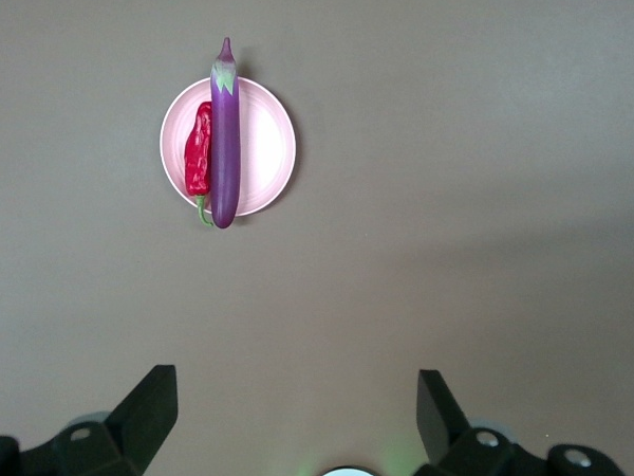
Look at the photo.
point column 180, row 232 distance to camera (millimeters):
643
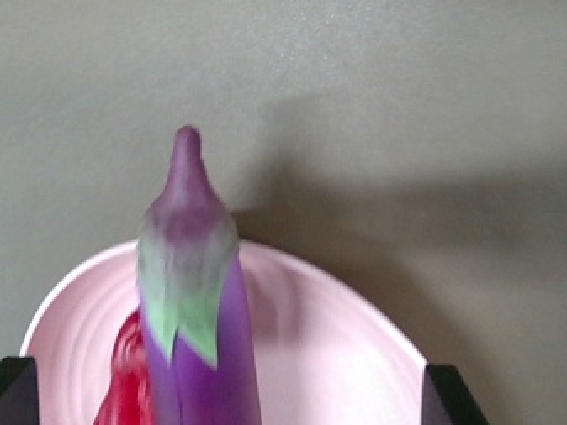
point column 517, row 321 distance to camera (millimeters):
234
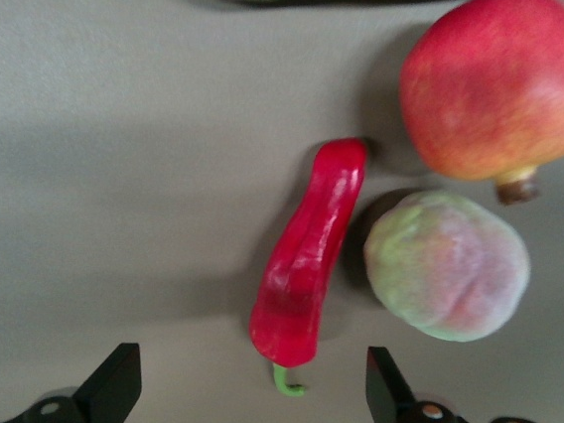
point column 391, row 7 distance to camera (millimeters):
191
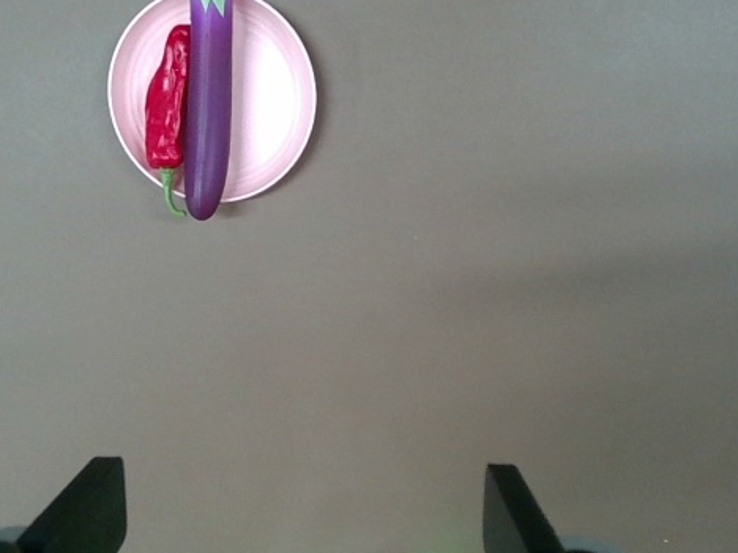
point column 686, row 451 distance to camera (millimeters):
680
